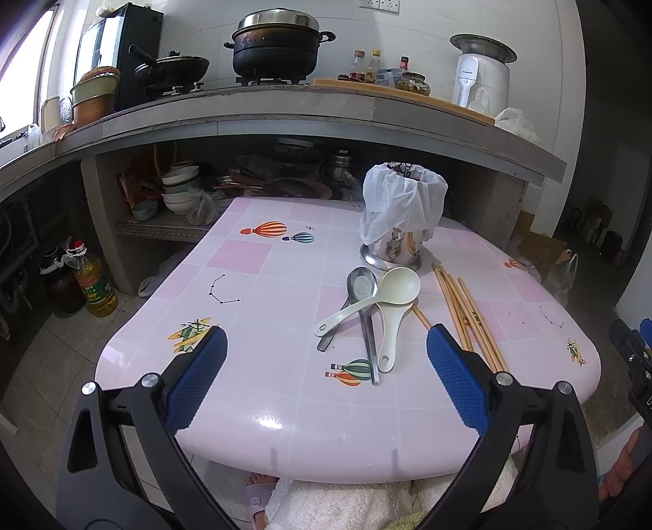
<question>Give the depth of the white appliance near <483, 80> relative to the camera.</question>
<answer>0.58 m, roughly.</answer>
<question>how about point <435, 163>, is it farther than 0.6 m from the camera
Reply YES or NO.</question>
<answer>YES</answer>
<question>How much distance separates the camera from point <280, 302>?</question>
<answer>Roughly 0.34 m.</answer>
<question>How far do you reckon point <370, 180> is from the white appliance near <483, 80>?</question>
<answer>0.72 m</answer>
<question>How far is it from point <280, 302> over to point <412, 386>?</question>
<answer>I'd say 0.20 m.</answer>
